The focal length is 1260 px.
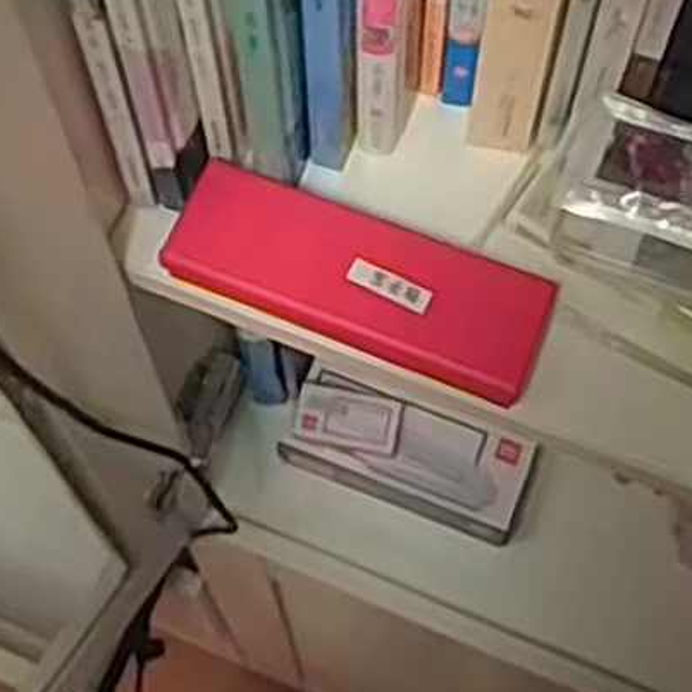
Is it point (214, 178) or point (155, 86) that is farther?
point (214, 178)

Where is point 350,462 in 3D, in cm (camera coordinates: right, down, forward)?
(0.3, 7.7, 86.8)

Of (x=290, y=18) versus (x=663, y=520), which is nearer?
(x=290, y=18)

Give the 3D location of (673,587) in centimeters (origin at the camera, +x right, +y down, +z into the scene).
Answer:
(23.4, 17.1, 93.2)

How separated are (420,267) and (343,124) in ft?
0.259

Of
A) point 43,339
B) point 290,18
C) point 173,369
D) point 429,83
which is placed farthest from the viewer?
point 173,369

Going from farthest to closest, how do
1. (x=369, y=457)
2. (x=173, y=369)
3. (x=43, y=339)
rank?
(x=369, y=457) > (x=173, y=369) > (x=43, y=339)

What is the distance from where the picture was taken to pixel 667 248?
52.9 cm

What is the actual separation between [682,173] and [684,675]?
0.521 metres

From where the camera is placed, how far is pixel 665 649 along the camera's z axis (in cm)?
93.8

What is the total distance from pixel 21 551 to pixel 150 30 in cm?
87.2

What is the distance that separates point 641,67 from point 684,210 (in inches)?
3.15

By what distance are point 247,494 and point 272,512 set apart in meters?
0.026

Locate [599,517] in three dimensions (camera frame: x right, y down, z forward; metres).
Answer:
(0.180, 0.119, 0.916)

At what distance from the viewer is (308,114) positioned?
54.0cm

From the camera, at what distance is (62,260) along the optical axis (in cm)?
50.5

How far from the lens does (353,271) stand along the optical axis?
532 millimetres

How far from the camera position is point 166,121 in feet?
1.684

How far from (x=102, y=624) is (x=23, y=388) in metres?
0.322

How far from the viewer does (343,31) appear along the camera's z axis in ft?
1.635

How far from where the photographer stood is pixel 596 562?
3.030 feet

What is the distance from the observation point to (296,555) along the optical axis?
0.898 meters

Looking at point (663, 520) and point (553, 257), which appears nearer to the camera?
point (553, 257)
